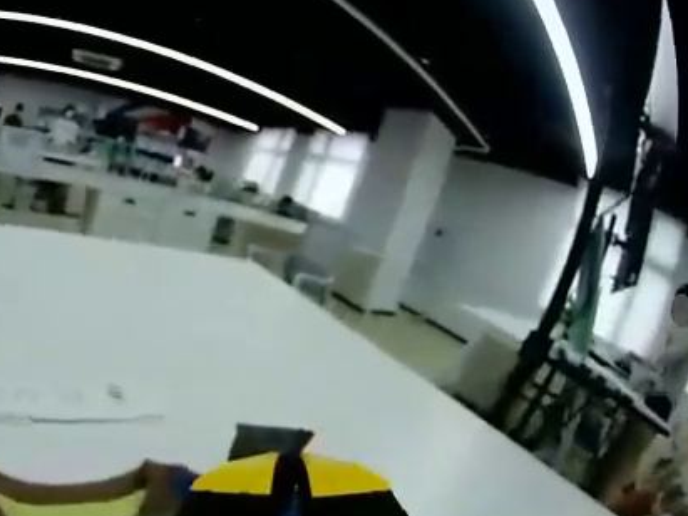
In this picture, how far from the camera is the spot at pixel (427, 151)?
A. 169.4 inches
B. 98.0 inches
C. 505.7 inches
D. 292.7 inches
A
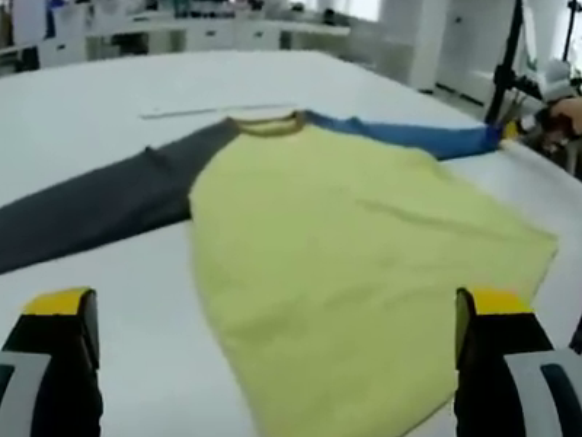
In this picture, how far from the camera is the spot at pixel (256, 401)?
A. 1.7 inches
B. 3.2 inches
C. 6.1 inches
C
